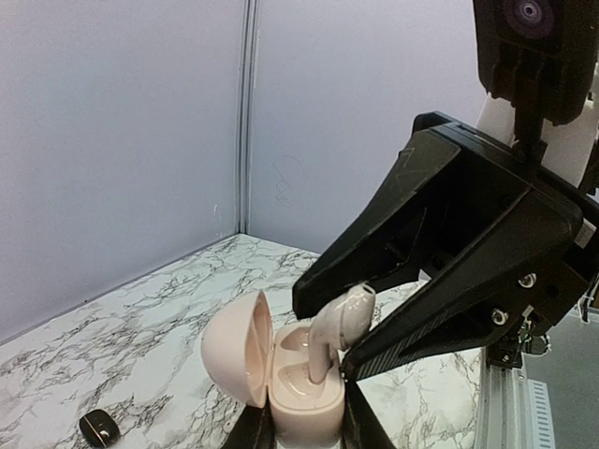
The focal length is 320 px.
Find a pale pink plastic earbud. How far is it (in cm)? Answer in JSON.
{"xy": [339, 318], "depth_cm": 8.0}
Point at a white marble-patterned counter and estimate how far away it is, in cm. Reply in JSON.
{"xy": [112, 346], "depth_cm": 42.9}
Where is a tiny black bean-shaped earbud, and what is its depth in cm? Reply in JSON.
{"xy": [98, 427], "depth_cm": 26.5}
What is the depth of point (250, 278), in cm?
69.3
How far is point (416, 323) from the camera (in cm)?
7.6
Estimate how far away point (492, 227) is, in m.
0.08
